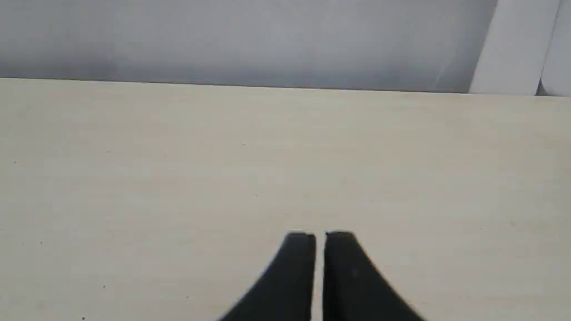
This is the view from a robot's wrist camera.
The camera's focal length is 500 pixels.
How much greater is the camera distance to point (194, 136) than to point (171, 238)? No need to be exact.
Approximately 0.15 m
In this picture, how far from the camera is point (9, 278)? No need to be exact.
Approximately 0.36 m
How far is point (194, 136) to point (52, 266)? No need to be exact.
Approximately 0.22 m
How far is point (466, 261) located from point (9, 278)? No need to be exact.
Approximately 0.34 m
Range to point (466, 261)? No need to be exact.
Approximately 0.39 m
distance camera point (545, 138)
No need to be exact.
Approximately 0.59 m
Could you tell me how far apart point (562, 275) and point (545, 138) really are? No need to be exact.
Approximately 0.25 m
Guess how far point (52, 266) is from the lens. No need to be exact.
Approximately 0.38 m
